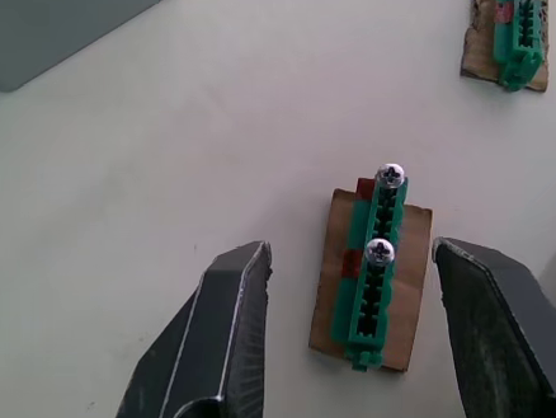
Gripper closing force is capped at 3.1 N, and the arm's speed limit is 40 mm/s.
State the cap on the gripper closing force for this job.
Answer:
The gripper closing force is capped at 3.1 N.
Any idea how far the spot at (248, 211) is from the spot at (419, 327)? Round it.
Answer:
about 6 cm
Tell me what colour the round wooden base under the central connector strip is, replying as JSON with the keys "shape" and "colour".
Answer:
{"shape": "rectangular, not round", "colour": "brown"}
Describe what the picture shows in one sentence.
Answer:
Two dark gripper fingers are on either side of a green and red slotted strip on a brown base, resting on a pale surface, with a similar piece at the upper right and a grey object at the upper left.
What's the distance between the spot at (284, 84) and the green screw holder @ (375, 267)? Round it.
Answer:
about 7 cm
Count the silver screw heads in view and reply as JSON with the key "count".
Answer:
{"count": 2}
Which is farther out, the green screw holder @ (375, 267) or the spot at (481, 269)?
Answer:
the green screw holder @ (375, 267)
